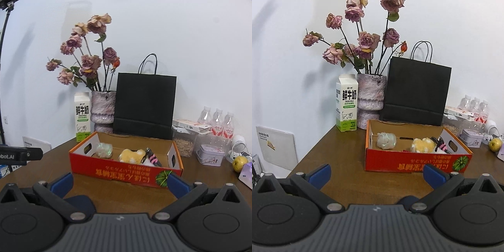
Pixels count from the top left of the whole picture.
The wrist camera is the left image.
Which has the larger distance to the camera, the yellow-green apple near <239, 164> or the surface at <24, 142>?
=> The surface at <24, 142>, by depth.
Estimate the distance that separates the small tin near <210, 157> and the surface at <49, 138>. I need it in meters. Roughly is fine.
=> It comes to 1.02 meters.
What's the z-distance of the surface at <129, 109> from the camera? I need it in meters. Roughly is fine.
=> I'd say 0.60 meters.
